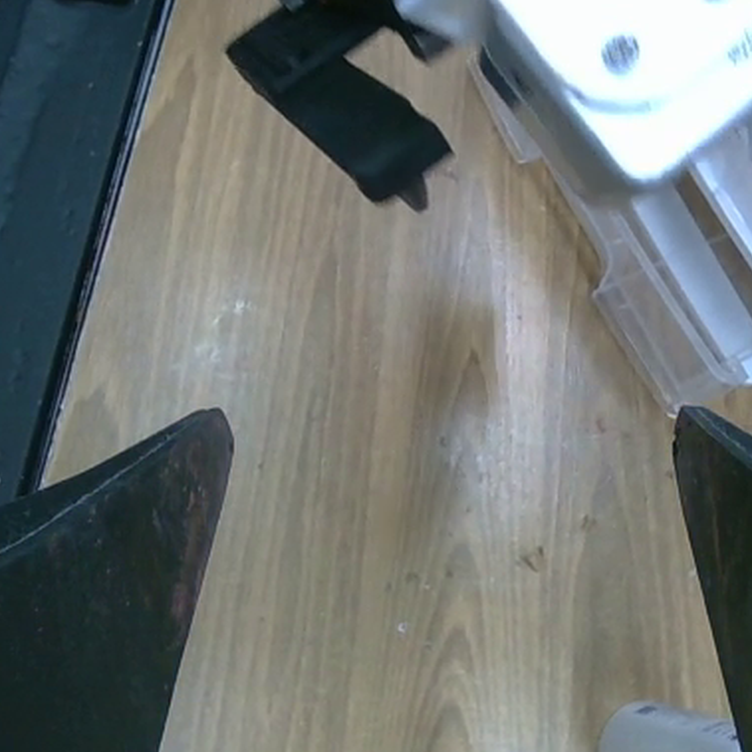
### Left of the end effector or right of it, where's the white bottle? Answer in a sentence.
Relative to the end effector, the white bottle falls on the right.

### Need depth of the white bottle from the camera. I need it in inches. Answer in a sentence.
The white bottle sits 10.6 inches from the camera.

